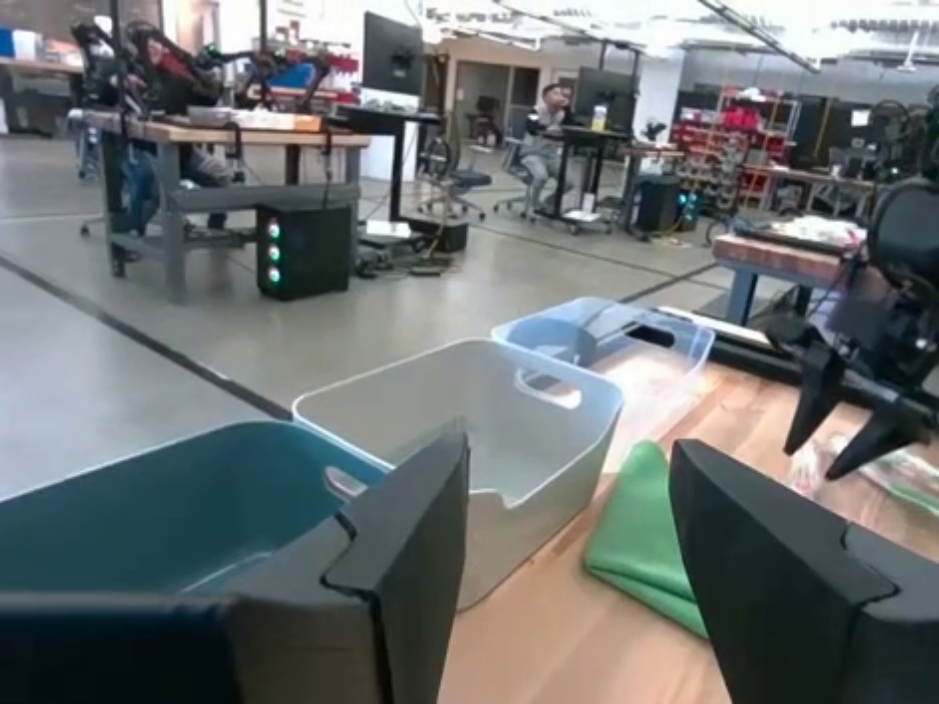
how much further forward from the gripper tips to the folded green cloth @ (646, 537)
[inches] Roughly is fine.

10 inches

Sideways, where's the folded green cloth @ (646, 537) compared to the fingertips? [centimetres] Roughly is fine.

right 7 centimetres

